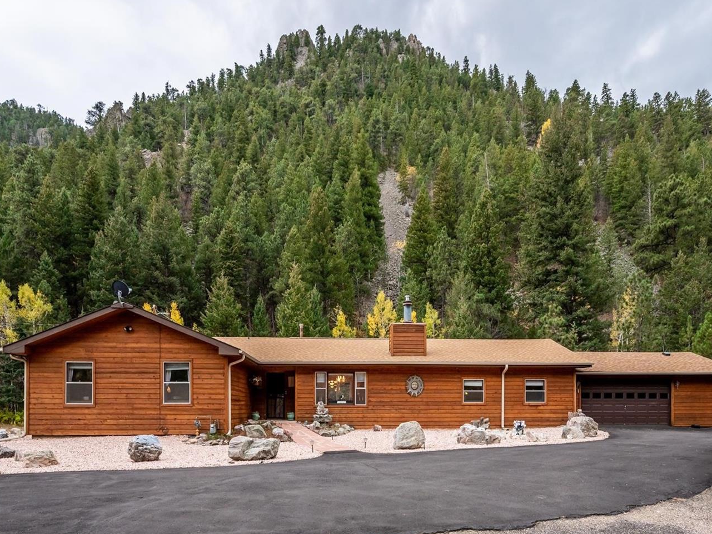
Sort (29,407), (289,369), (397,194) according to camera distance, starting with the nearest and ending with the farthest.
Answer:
(29,407) → (289,369) → (397,194)

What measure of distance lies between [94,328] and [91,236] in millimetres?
27111

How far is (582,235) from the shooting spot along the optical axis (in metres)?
33.1

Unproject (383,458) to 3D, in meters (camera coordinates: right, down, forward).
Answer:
(0.64, 4.40, 12.15)

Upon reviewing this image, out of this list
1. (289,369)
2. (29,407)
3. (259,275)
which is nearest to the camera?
(29,407)

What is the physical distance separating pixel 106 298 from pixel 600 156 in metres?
62.2

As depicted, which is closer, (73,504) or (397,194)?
(73,504)

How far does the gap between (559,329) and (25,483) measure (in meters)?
26.7

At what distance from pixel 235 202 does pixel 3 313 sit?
2505 cm

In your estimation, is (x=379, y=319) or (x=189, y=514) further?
(x=379, y=319)

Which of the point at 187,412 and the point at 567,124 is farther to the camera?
the point at 567,124

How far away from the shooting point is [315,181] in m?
58.5

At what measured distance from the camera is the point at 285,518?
698 centimetres

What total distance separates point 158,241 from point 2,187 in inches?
804

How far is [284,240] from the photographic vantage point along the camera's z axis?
45.3m

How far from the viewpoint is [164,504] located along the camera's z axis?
774 cm

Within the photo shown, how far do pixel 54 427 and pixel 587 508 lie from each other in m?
14.0

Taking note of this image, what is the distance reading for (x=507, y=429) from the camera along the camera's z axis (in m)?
17.8

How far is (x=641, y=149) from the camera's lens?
2389 inches

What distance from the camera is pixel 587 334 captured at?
30.4 metres

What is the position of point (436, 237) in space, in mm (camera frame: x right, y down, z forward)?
(6909, -2529, 45353)

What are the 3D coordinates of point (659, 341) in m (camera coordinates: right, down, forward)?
(16.88, 4.14, 29.40)

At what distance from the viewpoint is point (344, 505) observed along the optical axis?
7.64 m
